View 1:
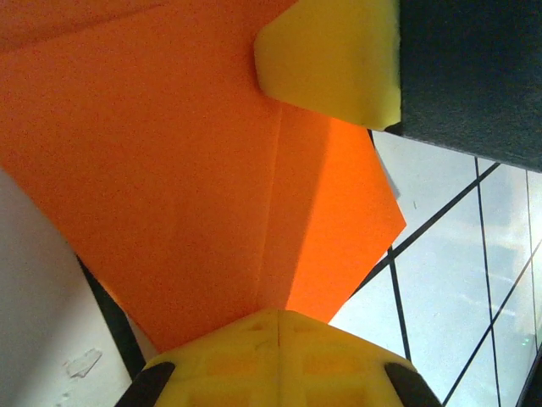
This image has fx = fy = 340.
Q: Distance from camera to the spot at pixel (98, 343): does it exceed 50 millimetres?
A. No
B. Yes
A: B
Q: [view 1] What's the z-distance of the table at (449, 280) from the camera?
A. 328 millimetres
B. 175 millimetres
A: B
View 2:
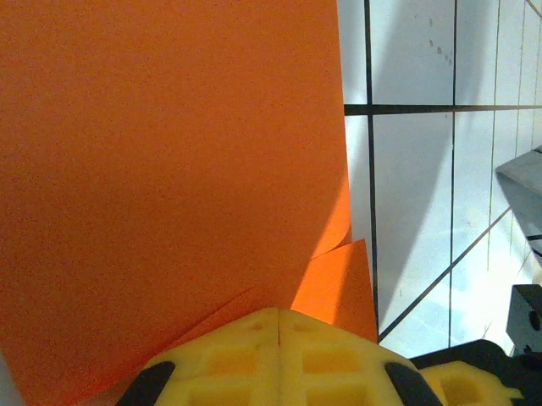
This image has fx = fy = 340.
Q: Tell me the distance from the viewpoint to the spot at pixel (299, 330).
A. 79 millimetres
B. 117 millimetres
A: A
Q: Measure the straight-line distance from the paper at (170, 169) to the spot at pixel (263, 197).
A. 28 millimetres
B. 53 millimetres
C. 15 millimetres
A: A
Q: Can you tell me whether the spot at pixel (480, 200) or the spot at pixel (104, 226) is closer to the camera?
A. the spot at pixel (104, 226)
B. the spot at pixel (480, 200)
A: A
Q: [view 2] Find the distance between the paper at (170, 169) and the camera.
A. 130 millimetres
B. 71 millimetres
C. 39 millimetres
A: B
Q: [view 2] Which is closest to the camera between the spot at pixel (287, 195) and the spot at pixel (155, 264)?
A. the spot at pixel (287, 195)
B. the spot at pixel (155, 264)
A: B
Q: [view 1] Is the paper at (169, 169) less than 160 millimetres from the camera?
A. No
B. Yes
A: B
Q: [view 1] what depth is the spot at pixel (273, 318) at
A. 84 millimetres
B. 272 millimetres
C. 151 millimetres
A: A
